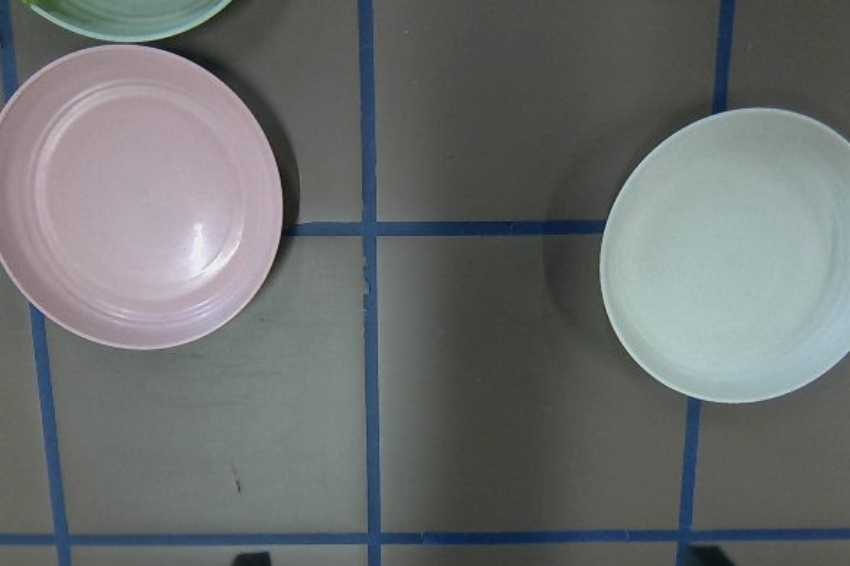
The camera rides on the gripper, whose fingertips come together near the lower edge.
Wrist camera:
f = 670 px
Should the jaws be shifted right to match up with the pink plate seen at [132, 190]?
No.
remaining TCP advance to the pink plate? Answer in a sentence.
The approach depth from the fingertips to the pink plate is about 0.324m.
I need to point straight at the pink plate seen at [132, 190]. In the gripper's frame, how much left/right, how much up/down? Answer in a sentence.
The alignment correction needed for the pink plate seen at [132, 190] in the end effector's frame is 0.217m left and 0.115m up.
